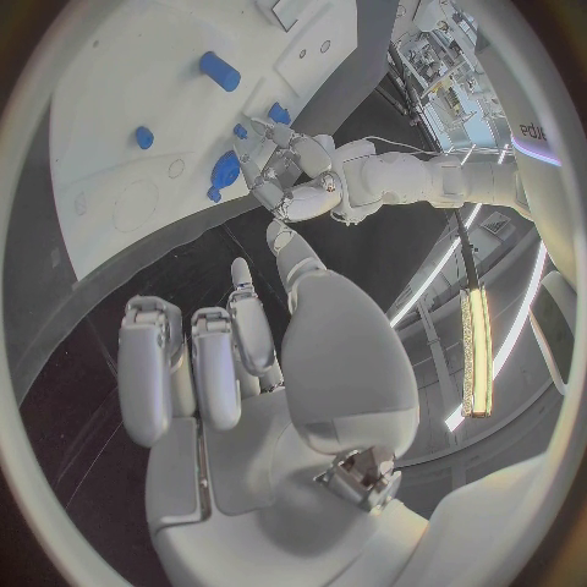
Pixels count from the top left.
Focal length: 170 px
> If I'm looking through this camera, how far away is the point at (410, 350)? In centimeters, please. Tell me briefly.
Along the camera's viewing axis, the point at (410, 350) is 244.6 centimeters out.
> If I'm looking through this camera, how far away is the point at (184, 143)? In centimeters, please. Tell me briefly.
Along the camera's viewing axis, the point at (184, 143) is 14.2 centimeters out.
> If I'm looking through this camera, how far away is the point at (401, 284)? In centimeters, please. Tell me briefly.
Along the camera's viewing axis, the point at (401, 284) is 91.1 centimeters out.
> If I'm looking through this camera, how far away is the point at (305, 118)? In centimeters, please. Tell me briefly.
Along the camera's viewing axis, the point at (305, 118) is 31.8 centimeters out.
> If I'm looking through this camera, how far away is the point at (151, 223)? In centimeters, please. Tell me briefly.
Along the camera's viewing axis, the point at (151, 223) is 18.5 centimeters out.
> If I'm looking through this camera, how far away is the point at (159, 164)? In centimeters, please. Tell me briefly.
Along the camera's viewing axis, the point at (159, 164) is 13.4 centimeters out.
